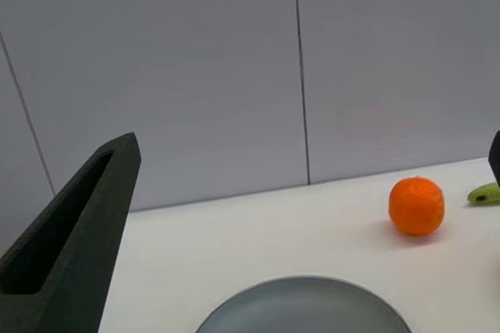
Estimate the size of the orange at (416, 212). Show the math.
Physical size: about 7.7 cm
Edge pixels: (416, 176), (416, 235)
Size in the image = 235 - 176 = 59 px
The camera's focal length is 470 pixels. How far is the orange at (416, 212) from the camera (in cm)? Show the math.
Distance = focal length * physical size / size in the image = 470 * 7.7 / 59 = 61.3 cm
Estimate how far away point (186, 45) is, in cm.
65.4
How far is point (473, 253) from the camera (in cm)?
58.9
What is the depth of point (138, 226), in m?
0.72
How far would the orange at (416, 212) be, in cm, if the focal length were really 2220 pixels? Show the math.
Distance = focal length * physical size / size in the image = 2220 * 7.7 / 59 = 289.7 cm
